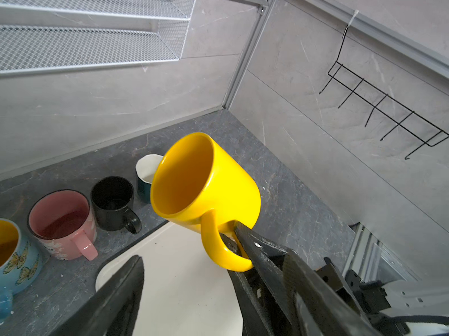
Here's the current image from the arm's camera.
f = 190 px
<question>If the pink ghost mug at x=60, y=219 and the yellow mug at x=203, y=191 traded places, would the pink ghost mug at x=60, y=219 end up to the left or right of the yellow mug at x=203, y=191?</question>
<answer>right</answer>
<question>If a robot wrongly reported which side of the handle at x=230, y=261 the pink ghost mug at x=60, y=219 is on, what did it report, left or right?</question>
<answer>right</answer>
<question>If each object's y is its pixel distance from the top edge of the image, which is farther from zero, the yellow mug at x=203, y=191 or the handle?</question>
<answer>the handle</answer>
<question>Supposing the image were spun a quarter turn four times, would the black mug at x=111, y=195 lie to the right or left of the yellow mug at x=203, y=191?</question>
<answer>left</answer>
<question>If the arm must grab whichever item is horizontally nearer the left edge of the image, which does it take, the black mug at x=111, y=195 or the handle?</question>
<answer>the black mug</answer>
